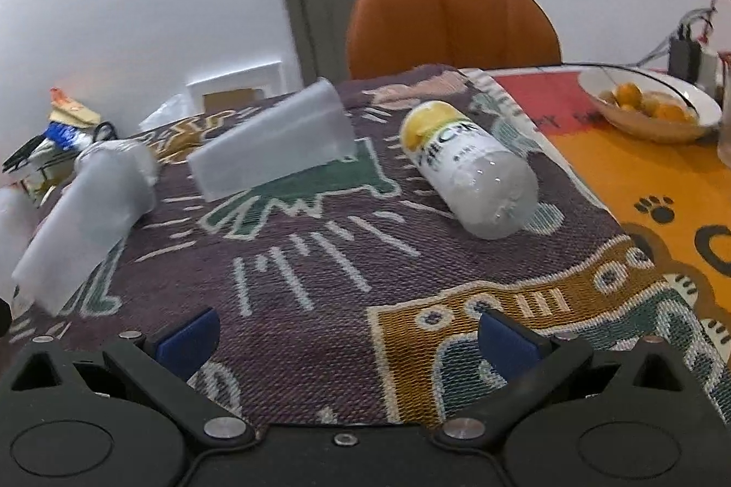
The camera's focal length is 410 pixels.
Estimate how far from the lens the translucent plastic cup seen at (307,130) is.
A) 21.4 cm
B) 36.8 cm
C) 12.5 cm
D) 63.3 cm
B
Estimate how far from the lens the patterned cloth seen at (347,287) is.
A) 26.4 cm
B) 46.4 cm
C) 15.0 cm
A
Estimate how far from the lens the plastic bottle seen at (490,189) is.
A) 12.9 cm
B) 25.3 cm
B
